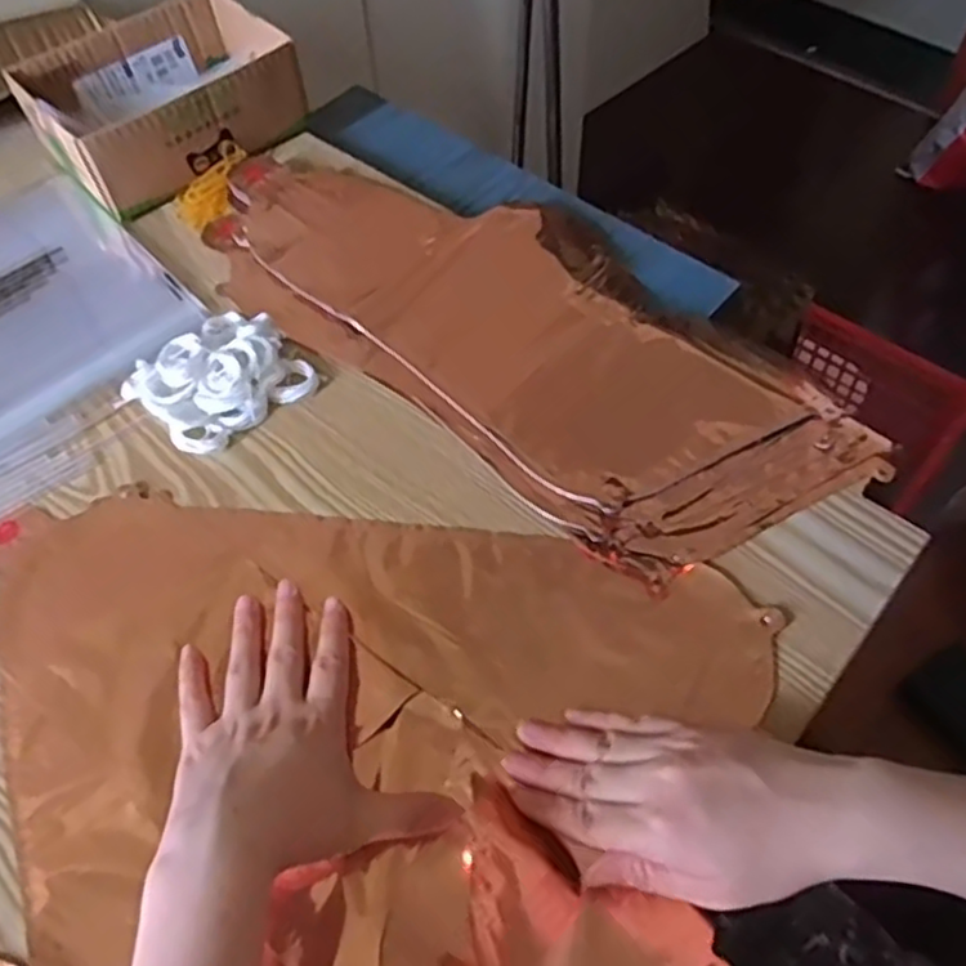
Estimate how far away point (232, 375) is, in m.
0.534
